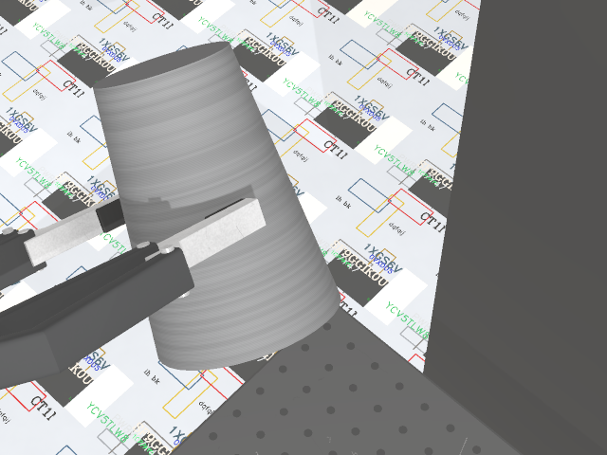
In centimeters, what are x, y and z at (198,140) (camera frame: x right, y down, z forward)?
(-3.8, -3.2, 43.5)

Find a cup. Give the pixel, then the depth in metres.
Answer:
[193,171], 0.436 metres

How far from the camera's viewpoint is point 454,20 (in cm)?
207.2

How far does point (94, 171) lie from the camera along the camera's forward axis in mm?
1915

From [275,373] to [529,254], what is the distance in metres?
0.20

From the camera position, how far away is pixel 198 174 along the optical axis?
43.6cm

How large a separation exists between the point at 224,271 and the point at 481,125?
329 millimetres

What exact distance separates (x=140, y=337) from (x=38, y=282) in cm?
19.0

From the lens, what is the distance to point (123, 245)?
1.84m

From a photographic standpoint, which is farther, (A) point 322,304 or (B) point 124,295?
(A) point 322,304

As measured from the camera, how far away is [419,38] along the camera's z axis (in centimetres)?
205.1

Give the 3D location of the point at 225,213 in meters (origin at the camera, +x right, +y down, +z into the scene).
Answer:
(-0.028, -0.005, 0.420)

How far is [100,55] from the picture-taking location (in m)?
2.04

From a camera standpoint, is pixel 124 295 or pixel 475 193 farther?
pixel 475 193

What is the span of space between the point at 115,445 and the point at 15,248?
1241mm

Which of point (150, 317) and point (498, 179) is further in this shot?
point (498, 179)

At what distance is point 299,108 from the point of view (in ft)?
6.48

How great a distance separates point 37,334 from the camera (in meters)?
0.35
